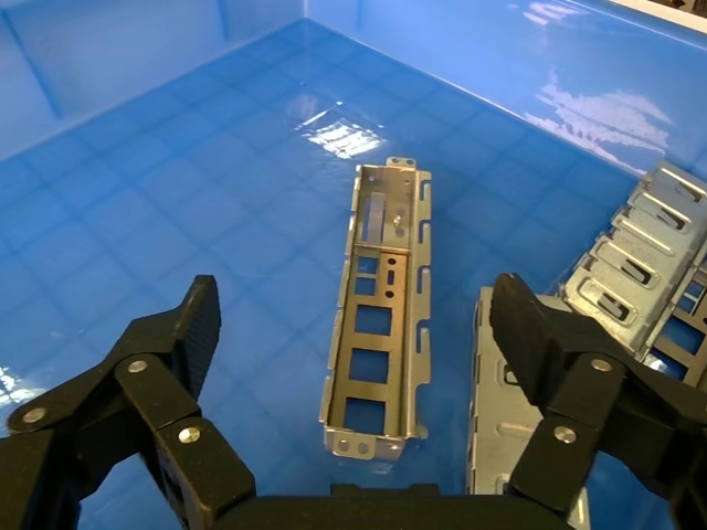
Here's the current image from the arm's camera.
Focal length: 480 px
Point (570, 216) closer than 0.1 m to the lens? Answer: No
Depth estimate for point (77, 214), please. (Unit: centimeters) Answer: 22.9
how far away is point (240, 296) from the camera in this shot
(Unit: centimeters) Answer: 20.5
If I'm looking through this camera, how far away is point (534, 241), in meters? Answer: 0.230
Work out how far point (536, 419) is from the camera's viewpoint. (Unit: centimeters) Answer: 16.4
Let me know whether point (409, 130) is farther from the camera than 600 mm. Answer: No
